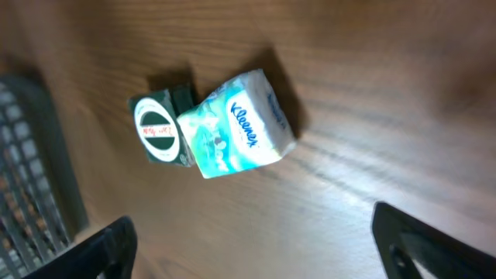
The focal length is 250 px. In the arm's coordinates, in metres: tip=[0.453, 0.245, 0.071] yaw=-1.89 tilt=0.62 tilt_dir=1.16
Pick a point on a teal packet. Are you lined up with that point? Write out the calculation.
Teal packet: at (235, 127)
Where the gripper would land if it went straight down: (323, 154)
Error right in the picture ≈ -0.044 m
Error up in the picture ≈ 0.018 m
Picture right, in the arm's axes = (cos(yaw), sin(yaw)) = (cos(-1.89), sin(-1.89)) = (-0.314, -0.949)
Picture up, in the arm's axes = (-sin(yaw), cos(yaw)) = (0.949, -0.314)
Move = error right × picture right + error up × picture up = -0.044 × (-0.314, -0.949) + 0.018 × (0.949, -0.314) = (0.031, 0.036) m
Target = tip + move = (0.453, 0.245) + (0.031, 0.036) = (0.484, 0.281) m
Distance to move = √(0.031² + 0.036²) = 0.048 m
Lined up (within 0.02 m)? 0.048 ≥ 0.02, so no
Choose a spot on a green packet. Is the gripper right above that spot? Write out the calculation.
Green packet: at (156, 108)
Where the gripper would land if it went straight down: (323, 154)
Error right in the picture ≈ -0.126 m
Error up in the picture ≈ 0.016 m
Picture right, in the arm's axes = (cos(yaw), sin(yaw)) = (cos(-1.89), sin(-1.89)) = (-0.314, -0.949)
Picture up, in the arm's axes = (-sin(yaw), cos(yaw)) = (0.949, -0.314)
Move = error right × picture right + error up × picture up = -0.126 × (-0.314, -0.949) + 0.016 × (0.949, -0.314) = (0.055, 0.115) m
Target = tip + move = (0.453, 0.245) + (0.055, 0.115) = (0.508, 0.360) m
Distance to move = √(0.055² + 0.115²) = 0.127 m
Lined up (within 0.02 m)? 0.127 ≥ 0.02, so no
